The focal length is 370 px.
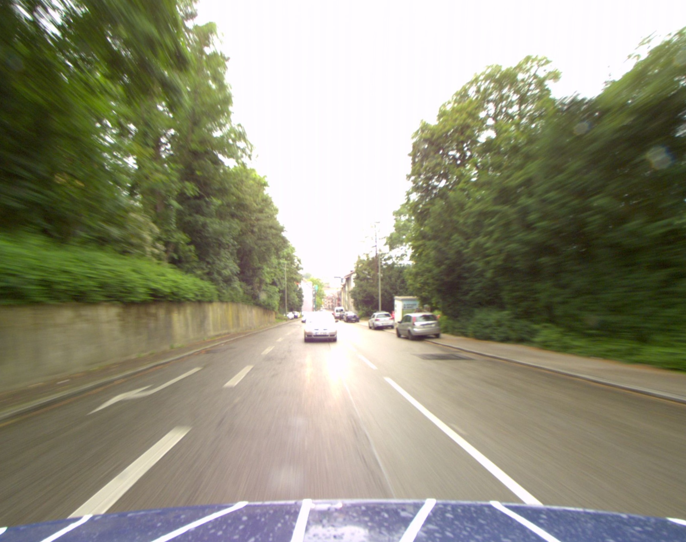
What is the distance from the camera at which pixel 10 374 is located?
6.67 metres

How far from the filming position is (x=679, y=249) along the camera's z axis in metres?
8.92

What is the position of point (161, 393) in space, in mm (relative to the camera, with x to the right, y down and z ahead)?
(-4017, 2666, 7424)

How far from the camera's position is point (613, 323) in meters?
10.5

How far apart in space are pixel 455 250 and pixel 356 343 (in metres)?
6.77

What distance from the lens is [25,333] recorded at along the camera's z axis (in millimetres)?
7223

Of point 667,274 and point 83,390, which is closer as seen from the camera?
point 83,390

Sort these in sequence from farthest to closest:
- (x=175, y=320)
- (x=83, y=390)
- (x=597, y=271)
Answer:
(x=175, y=320) > (x=597, y=271) > (x=83, y=390)

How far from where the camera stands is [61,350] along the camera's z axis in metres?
8.21

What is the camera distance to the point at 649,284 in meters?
9.43

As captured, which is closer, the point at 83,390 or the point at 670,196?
the point at 83,390

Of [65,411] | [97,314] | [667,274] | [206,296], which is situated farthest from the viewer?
[206,296]

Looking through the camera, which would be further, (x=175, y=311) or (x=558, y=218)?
(x=175, y=311)

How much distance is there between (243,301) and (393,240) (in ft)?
109

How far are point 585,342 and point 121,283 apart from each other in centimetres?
1453

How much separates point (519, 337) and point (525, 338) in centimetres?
42

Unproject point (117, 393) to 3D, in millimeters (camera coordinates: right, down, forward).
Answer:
(-5085, 2737, 7477)

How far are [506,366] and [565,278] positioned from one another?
3.28 m

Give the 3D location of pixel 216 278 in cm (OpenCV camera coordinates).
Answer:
(-780, 50, 2173)

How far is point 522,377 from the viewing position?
9.35 meters

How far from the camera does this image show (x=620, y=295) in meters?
10.2

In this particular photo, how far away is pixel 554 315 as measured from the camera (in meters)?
13.3

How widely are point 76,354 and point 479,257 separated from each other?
60.0ft
